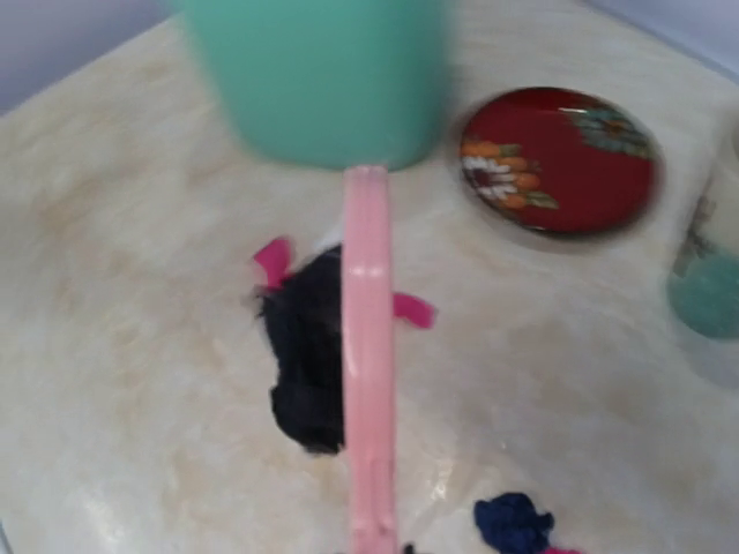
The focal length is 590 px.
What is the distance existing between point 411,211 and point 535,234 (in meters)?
0.094

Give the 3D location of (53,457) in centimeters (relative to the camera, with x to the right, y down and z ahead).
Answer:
(-20.9, 12.2, 36.0)

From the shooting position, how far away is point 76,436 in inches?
14.48

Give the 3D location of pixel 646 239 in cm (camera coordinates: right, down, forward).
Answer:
(20.7, -2.8, 40.6)

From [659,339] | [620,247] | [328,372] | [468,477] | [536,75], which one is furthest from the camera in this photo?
[536,75]

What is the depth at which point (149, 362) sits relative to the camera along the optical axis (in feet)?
1.298

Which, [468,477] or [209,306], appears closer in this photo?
[468,477]

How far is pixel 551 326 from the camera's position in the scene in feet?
1.237

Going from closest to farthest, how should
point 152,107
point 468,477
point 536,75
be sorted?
point 468,477
point 536,75
point 152,107

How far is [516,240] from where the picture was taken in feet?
1.375

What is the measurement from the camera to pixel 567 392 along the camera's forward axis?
13.76 inches

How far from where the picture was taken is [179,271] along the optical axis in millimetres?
439

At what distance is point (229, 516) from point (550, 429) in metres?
0.198

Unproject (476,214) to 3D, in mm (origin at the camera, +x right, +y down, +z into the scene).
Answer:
(84, -48, 437)

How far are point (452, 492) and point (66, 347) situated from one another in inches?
11.61

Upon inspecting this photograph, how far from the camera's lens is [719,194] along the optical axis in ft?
0.911

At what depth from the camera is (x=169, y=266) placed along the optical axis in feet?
1.454

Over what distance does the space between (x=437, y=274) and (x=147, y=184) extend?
272 millimetres

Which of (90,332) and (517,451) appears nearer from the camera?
(517,451)

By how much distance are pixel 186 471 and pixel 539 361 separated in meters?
0.232

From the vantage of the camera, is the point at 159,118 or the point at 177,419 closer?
the point at 177,419

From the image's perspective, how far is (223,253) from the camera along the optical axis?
444 millimetres

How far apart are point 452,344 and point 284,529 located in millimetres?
155
